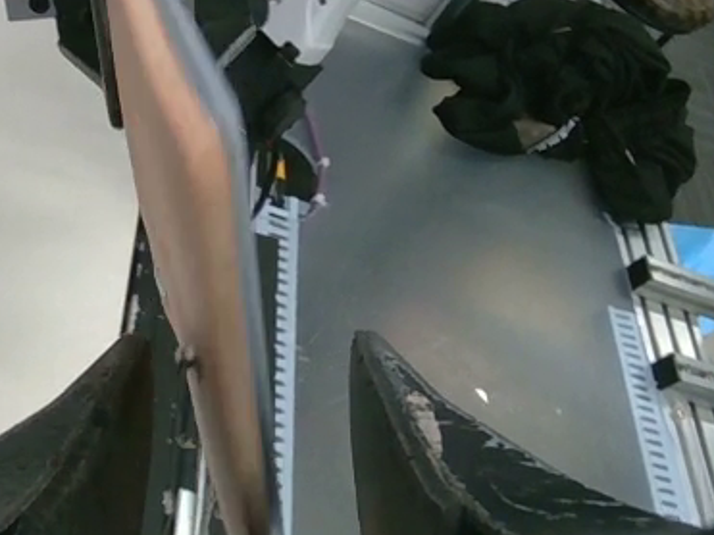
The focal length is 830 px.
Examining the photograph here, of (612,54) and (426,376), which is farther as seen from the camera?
(612,54)

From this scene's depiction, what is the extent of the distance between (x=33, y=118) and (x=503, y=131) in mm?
471

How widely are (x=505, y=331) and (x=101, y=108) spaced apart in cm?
39.7

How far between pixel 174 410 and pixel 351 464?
13.5 cm

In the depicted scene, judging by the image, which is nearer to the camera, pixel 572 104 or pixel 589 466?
pixel 589 466

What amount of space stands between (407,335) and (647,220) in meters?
0.384

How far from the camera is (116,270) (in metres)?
0.584

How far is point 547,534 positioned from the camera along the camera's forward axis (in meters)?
0.065

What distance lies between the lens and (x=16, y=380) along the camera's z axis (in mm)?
504

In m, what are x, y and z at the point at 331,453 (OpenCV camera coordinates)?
(-0.019, 0.132, 0.599)

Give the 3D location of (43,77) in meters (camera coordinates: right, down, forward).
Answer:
(-0.252, -0.152, 0.639)

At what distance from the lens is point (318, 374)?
0.627 metres

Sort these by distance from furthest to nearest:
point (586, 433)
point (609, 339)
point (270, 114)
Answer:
point (609, 339) > point (586, 433) > point (270, 114)

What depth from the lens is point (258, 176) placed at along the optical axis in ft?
2.305

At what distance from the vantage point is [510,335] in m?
0.759

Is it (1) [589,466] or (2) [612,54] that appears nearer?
(1) [589,466]

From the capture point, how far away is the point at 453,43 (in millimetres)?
901

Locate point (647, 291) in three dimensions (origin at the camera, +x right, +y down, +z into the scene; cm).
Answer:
(29.2, 2.4, 88.8)

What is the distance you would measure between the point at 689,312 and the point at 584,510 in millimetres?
902

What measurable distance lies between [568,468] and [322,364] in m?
0.230

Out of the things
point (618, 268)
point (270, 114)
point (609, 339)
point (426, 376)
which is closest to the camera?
point (270, 114)

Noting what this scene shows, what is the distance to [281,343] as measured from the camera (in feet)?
2.051

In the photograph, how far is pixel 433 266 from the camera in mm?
754
